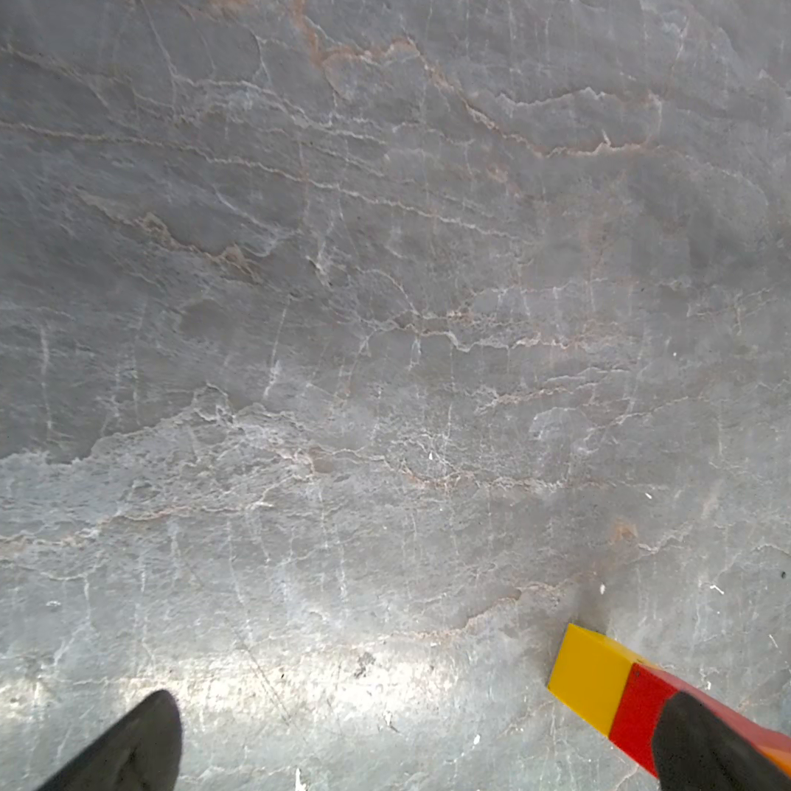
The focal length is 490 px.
Do I correct left or right to get aligned with the yellow brick at (596, 660)? Tell me briefly.
For the yellow brick at (596, 660), it's right.

Please tell me the depth of the yellow brick at (596, 660) as seen from the camera. Tell me briefly.
About 224 mm from the camera.

